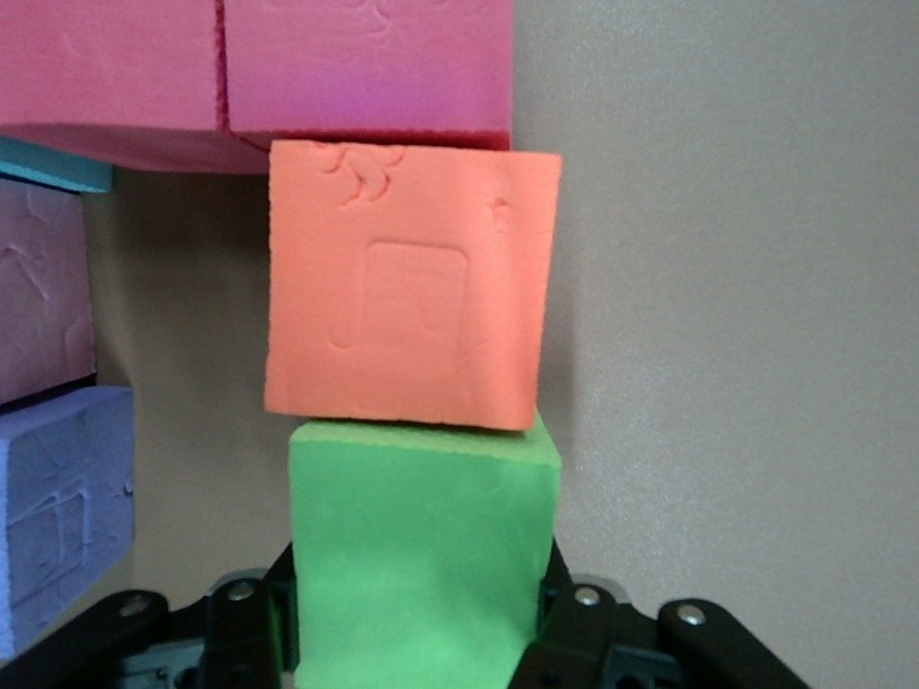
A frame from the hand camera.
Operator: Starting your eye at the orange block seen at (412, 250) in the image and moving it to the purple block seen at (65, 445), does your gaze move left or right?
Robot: left
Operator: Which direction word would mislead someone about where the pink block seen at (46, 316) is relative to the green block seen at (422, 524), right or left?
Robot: right
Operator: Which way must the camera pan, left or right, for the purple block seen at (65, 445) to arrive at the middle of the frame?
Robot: left
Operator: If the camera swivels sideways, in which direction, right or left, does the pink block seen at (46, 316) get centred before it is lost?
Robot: left
